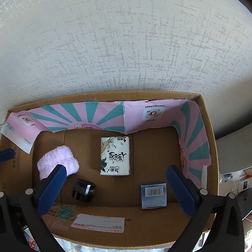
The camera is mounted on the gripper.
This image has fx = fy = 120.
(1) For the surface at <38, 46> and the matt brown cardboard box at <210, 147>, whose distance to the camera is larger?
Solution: I'd go with the matt brown cardboard box at <210, 147>.
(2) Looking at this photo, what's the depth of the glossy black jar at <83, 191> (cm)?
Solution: Around 15.6 centimetres.
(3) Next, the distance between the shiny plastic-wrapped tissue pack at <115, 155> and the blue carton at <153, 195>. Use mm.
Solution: I'd say 84 millimetres.
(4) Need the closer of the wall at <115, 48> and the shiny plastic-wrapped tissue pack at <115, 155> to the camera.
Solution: The wall.
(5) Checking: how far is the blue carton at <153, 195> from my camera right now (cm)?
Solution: Maybe 14.4 centimetres.
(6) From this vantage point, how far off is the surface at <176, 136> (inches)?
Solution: Roughly 7.9 inches.
